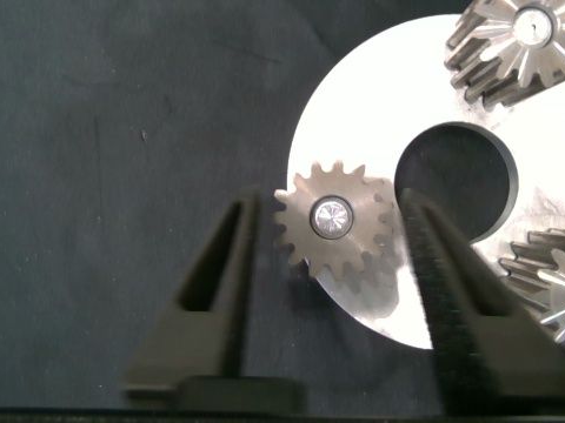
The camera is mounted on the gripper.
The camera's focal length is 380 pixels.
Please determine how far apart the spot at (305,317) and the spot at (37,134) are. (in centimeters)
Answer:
about 15 centimetres
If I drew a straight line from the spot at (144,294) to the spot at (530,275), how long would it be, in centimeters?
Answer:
about 16 centimetres
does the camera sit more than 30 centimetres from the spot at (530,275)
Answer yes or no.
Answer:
no
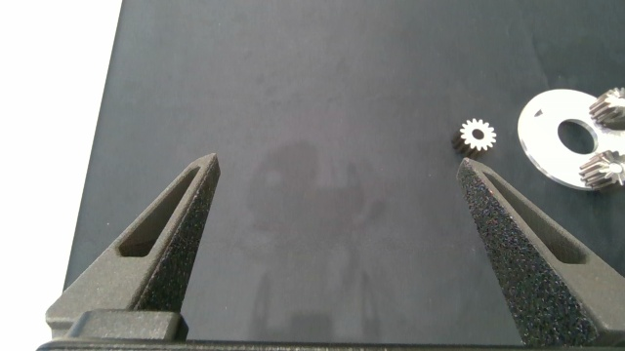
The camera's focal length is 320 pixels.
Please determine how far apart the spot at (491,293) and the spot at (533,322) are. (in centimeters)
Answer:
about 30 centimetres
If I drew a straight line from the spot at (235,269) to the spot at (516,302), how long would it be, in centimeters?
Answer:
about 30 centimetres
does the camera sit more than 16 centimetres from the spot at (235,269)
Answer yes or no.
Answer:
yes
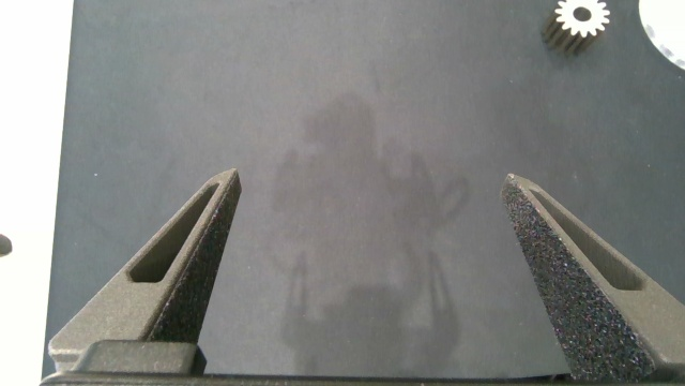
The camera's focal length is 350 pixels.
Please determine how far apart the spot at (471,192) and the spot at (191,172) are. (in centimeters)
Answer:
about 24 centimetres
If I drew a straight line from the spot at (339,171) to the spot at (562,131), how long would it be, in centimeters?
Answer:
about 19 centimetres
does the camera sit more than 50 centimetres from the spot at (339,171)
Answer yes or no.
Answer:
no
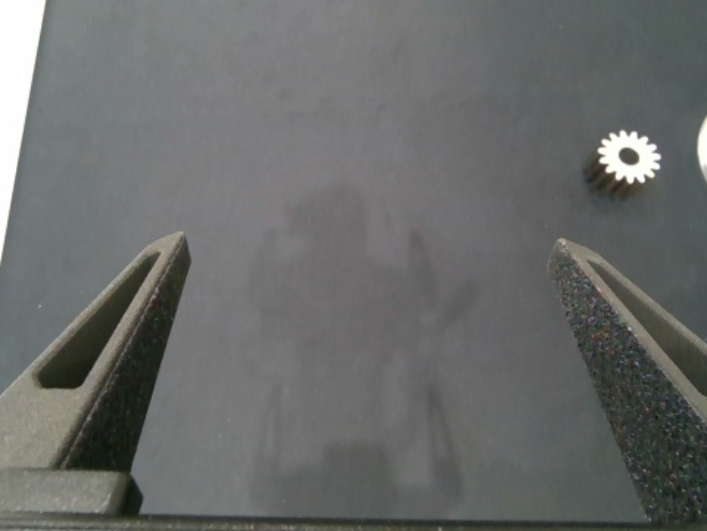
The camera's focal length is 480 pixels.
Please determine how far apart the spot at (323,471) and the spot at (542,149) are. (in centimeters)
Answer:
about 29 centimetres
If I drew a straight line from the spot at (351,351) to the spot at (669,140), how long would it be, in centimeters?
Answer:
about 30 centimetres
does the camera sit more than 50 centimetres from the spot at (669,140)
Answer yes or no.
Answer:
no
